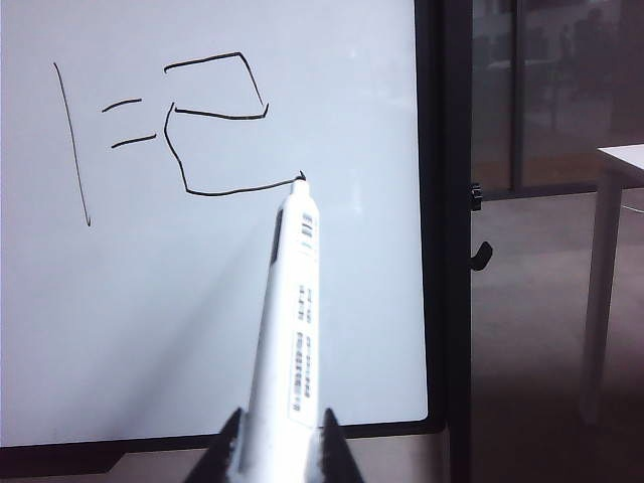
Input: Looking at this photo, what's the depth of pixel [575, 229]? Answer in millimetres. Tell me briefly.
Output: Roughly 2624mm from the viewpoint.
Input: depth of pixel [320, 184]
Answer in millimetres. Answer in a sentence.
Output: The depth is 374mm.
Input: Along the viewing direction, how far away is the marker pen at [286, 332]? Answer in millimetres. Tell me briefly.
Output: Roughly 110mm.
Input: Need the farther of the white table leg at [603, 292] and pixel [438, 84] from the camera. Answer in a sentence.
Output: That's the white table leg at [603, 292].
